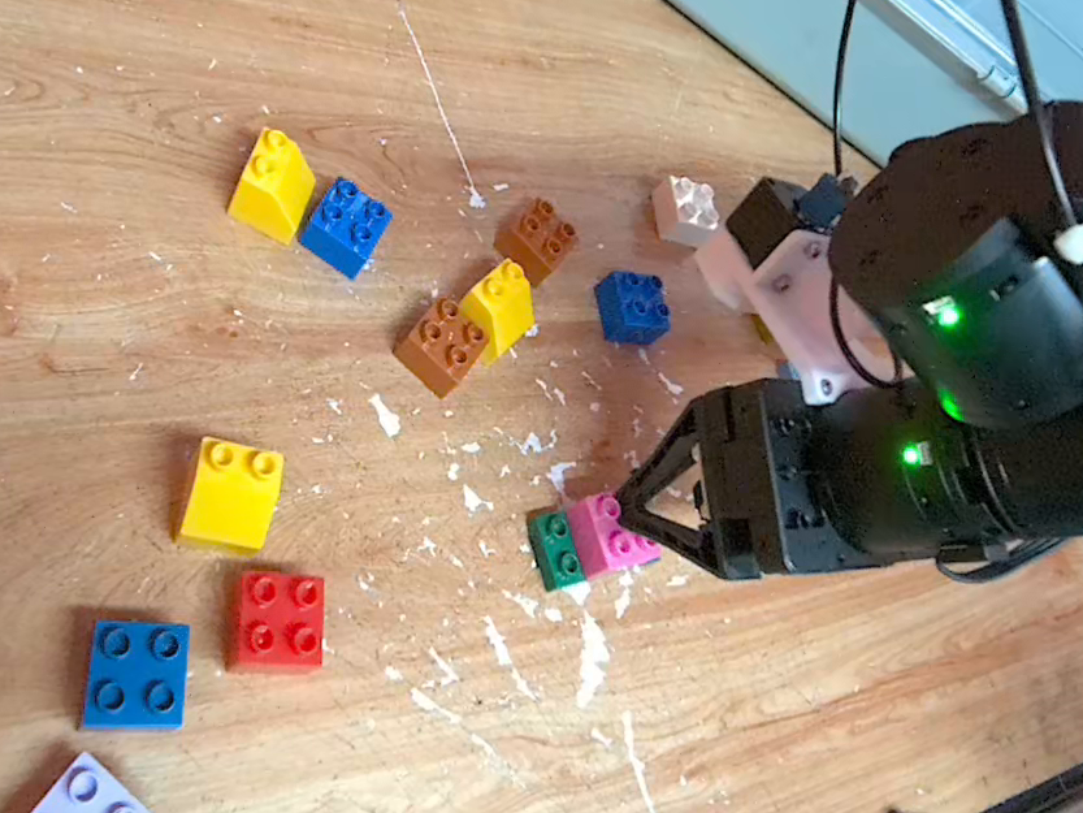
Edge to edge, how wide is the bright blue brick at pixel (143, 652)? (Unit: millimetres) Answer in JSON. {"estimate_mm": 32}
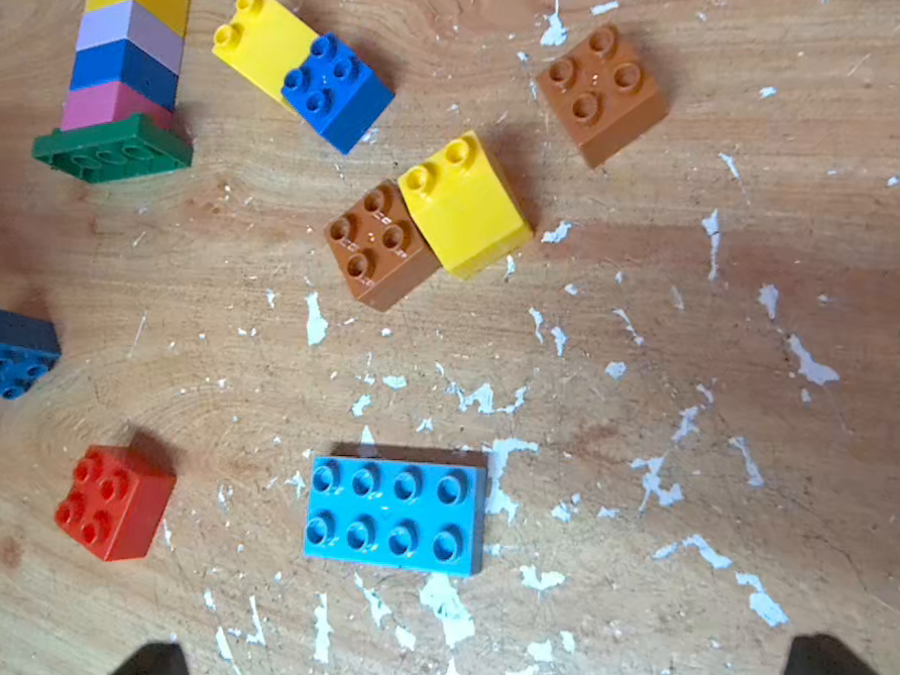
Edge to edge, how wide is the red lego brick at pixel (119, 490)? (Unit: millimetres) Answer in JSON. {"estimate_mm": 37}
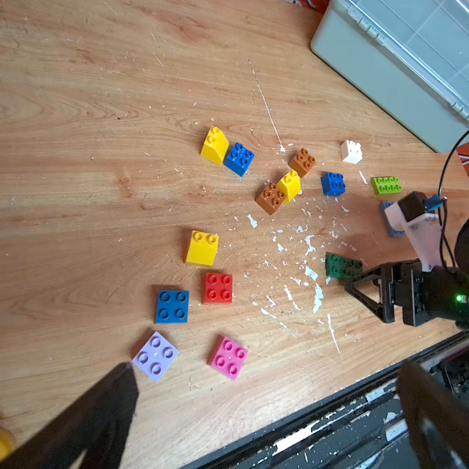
Edge to edge, how wide is the lilac brick at pixel (154, 359)? (Unit: millimetres) Answer in JSON. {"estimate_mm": 31}
